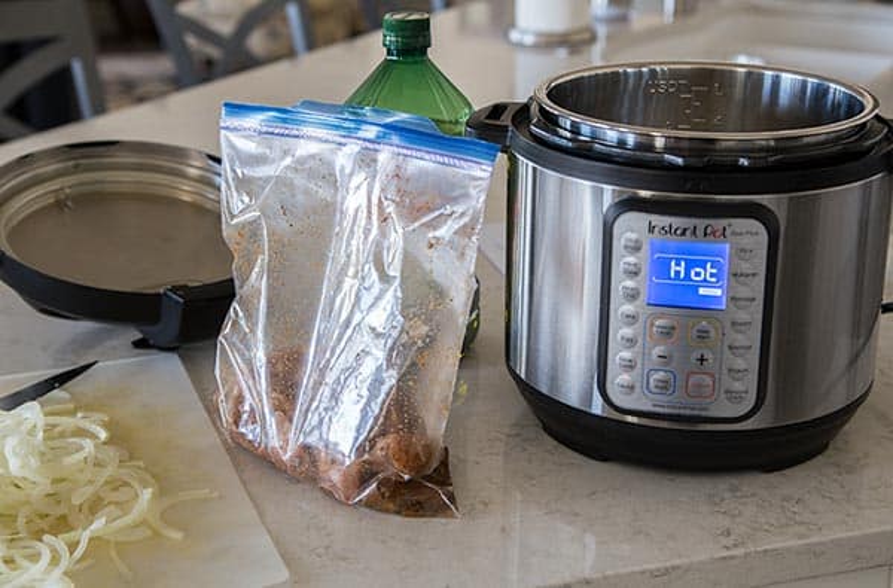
Query: Which one is less deep in the scene, the green plastic soda bottle at (417, 94) or the pressure cooker control panel at (685, 314)? Tell me briefly.
Result: the pressure cooker control panel
Query: Please tell me the depth of the plastic zip-top bag at (349, 296) as seen from the camera. (Unit: feet) Tell me briefly.
Result: About 4.3 feet from the camera.
Query: Before I pick it up, is the blue lcd display at (688, 274) wider than 0.31 feet? (Y/N)
Result: N
Query: how long the plastic zip-top bag at (349, 296) in real life
(Unit: feet) Tell me briefly.
Result: Maybe 0.9 feet.
Query: the pressure cooker control panel at (685, 314) broader than 0.1 feet
(Y/N)
Result: Y
Query: Please give distance of the blue lcd display at (688, 274) from the blue zipper seal on bag at (357, 128). (Unit: feet) Tell me briefly.
Result: roughly 0.8 feet
Query: Exceeds 0.6 feet in width: the green plastic soda bottle at (417, 94)? (Y/N)
Result: N
Query: camera to the blue lcd display at (688, 274) distance pls
(Unit: feet) Answer in a sentence.
Result: It's roughly 4.1 feet from the lens.
